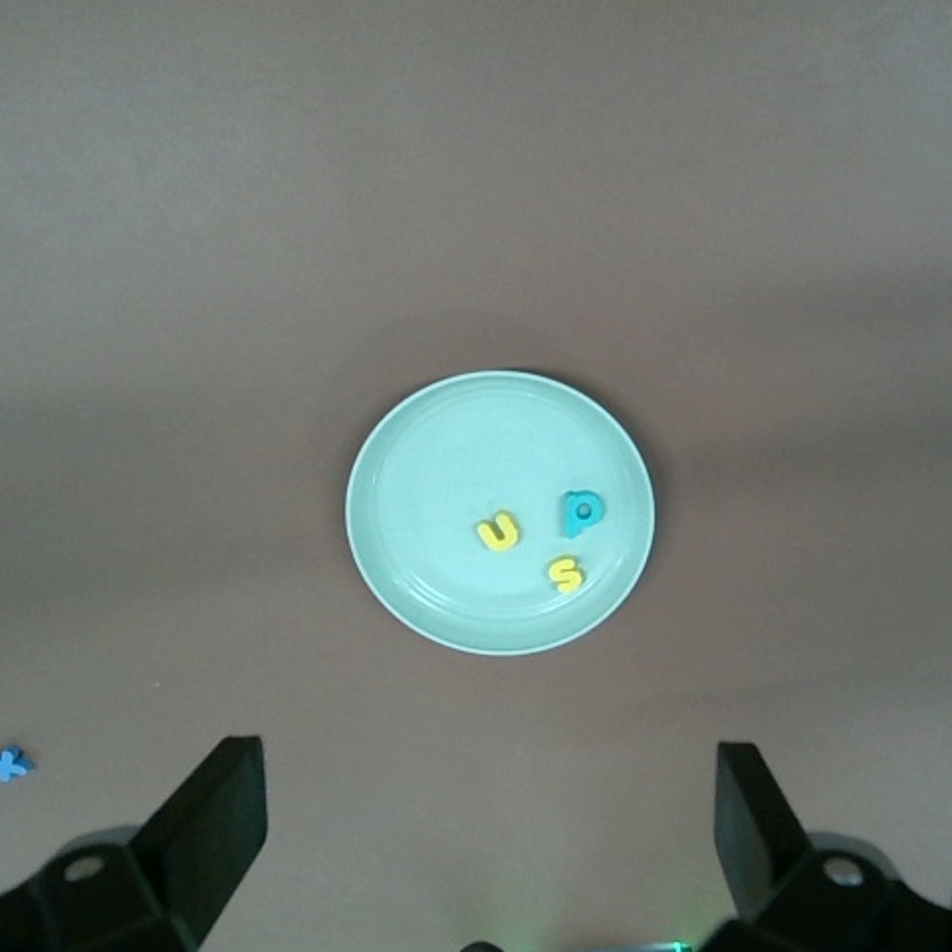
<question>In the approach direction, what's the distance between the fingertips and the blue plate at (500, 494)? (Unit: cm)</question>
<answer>The blue plate at (500, 494) is 34.8 cm ahead.</answer>
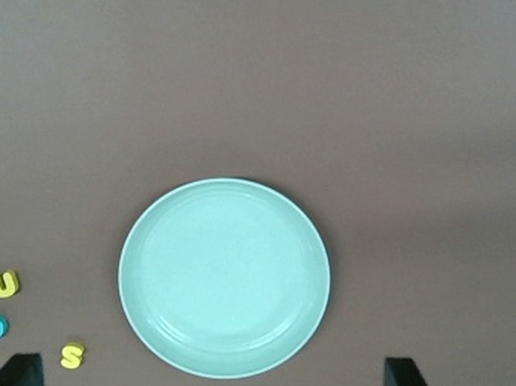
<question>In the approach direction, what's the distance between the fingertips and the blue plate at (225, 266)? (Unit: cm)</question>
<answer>The blue plate at (225, 266) is 38.7 cm ahead.</answer>
